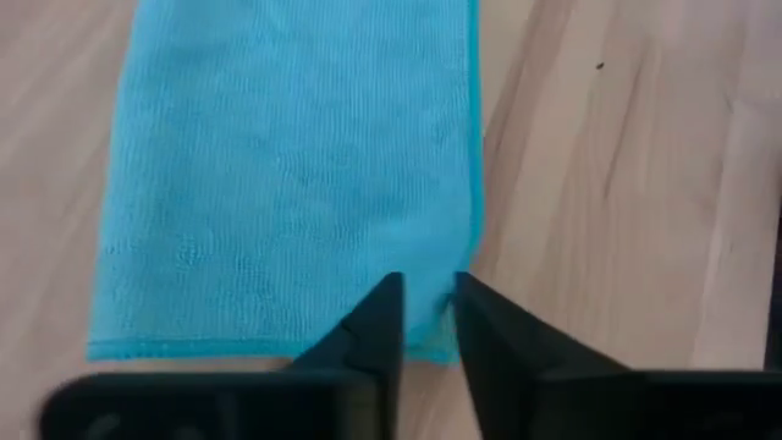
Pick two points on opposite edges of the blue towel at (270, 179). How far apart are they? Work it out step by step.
True size ≈ 14.6 cm
Opposite edges: (109, 178), (479, 181)
Size in the image = √((479 − 109)² + (181 − 178)²) = 370 px
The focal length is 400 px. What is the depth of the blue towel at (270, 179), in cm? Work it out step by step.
Depth = focal length × true size / size in the image = 400 × 14.6 / 370 = 15.8 cm
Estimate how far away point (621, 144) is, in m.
0.210
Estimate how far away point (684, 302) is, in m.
0.199
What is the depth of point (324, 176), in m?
0.162
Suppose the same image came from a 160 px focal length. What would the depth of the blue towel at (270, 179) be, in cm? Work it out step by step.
Depth = focal length × true size / size in the image = 160 × 14.6 / 370 = 6.3 cm
